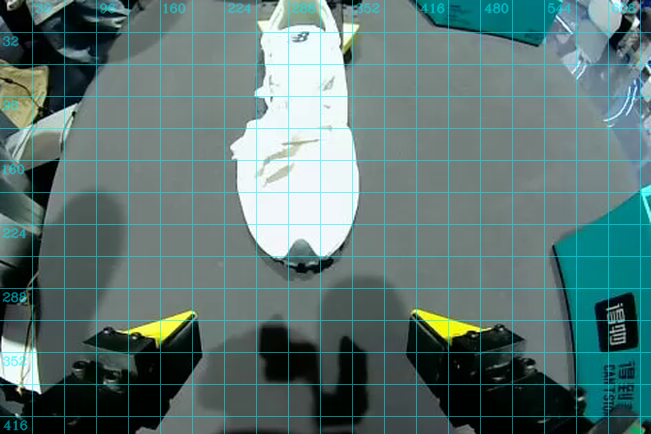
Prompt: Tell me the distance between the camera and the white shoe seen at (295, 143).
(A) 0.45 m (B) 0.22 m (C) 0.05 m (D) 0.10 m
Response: B

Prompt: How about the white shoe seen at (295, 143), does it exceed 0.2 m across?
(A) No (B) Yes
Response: A

